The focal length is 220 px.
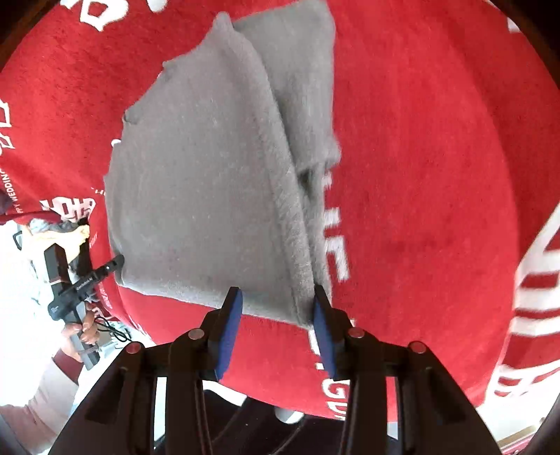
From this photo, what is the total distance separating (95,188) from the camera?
17.91 inches

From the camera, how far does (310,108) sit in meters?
0.103

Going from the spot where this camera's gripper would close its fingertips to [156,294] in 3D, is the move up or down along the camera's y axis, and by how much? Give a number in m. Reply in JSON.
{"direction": "down", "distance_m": 0.035}

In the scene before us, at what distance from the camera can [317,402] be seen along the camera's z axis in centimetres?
14.5

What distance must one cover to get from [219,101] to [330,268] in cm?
14.3

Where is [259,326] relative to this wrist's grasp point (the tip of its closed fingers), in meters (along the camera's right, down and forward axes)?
(-0.013, 0.030, 0.025)

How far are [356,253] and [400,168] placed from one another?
0.050 metres

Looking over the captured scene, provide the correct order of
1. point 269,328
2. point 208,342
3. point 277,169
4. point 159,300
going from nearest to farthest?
point 208,342 < point 277,169 < point 269,328 < point 159,300

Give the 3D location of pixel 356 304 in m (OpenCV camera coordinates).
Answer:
(0.045, 0.036, 0.111)

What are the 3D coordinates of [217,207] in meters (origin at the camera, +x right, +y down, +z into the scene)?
(-0.041, -0.023, 0.151)

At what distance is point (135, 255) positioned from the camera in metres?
0.271

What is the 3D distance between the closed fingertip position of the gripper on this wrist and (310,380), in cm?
7.8

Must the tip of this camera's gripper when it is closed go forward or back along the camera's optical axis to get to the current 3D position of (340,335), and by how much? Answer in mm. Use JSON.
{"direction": "back", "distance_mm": 55}

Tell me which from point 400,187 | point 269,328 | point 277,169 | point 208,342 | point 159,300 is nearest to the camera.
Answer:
point 208,342

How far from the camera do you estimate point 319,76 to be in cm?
9.7

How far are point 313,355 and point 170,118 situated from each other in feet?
0.812

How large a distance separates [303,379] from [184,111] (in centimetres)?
25.4

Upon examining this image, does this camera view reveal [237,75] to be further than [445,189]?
Yes

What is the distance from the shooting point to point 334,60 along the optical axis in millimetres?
94

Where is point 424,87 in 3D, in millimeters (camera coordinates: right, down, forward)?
(83, -84, 75)

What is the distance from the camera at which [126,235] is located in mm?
284

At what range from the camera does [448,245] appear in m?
0.083

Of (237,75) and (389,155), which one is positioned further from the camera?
(237,75)

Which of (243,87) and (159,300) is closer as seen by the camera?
(243,87)

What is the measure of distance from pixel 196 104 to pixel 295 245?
5.91 inches

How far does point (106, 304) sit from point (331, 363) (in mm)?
1041

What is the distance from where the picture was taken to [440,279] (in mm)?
86
